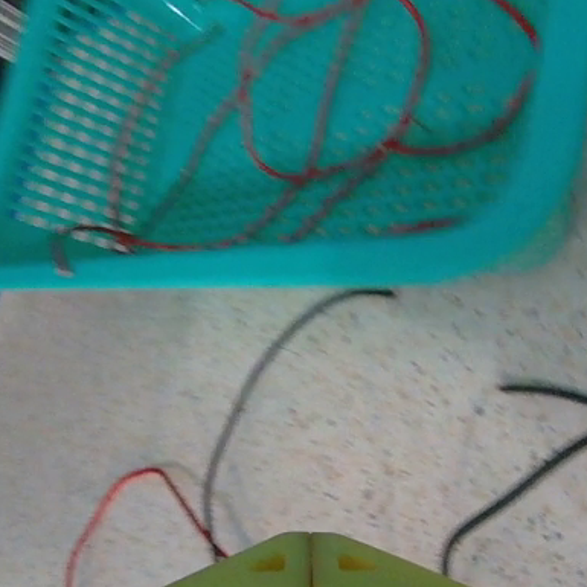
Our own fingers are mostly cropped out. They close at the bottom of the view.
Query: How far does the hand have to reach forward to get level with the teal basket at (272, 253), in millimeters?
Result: Close to 105 millimeters.
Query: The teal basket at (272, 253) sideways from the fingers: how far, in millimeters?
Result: Something like 11 millimeters to the left.
